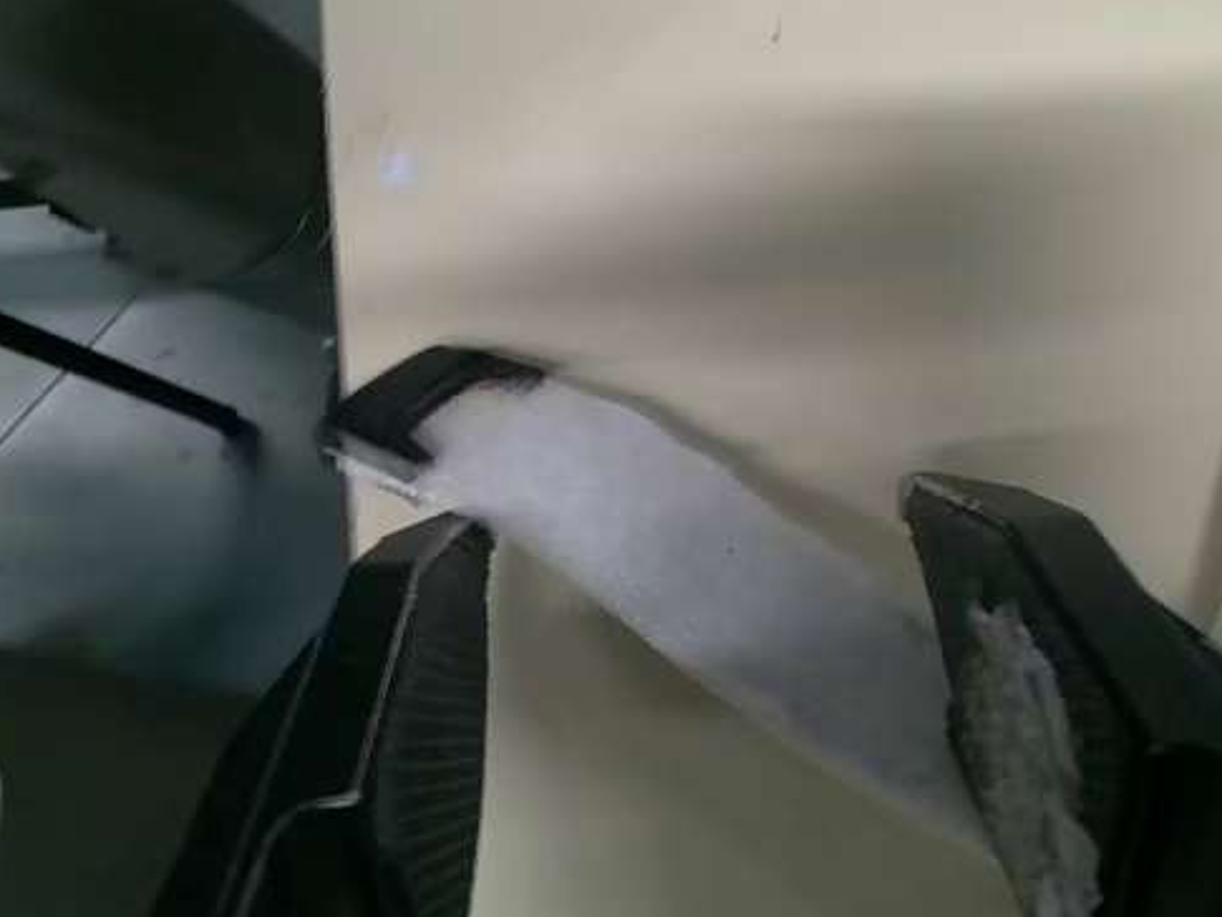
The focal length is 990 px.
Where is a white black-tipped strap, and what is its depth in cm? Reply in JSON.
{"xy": [671, 565], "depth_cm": 10.4}
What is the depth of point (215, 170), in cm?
32.8
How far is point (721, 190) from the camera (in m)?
0.122
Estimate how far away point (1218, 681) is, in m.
0.065
